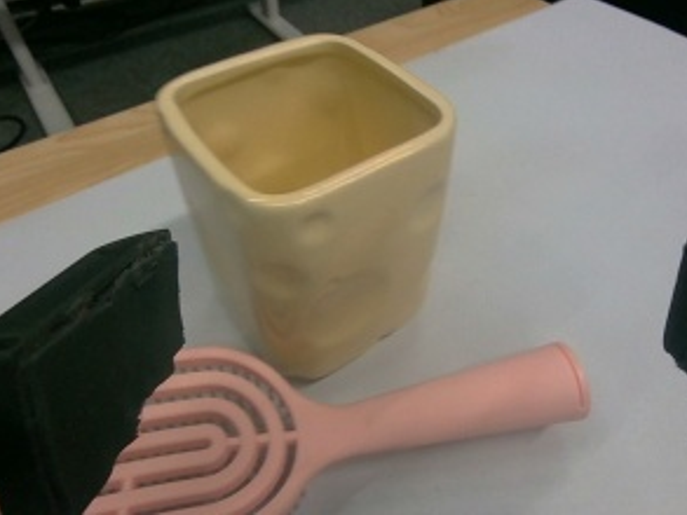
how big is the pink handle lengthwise 10.0 centimeters.
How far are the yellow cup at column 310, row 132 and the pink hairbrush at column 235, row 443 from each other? 12.8 centimeters.
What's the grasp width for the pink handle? 2.1 centimeters.
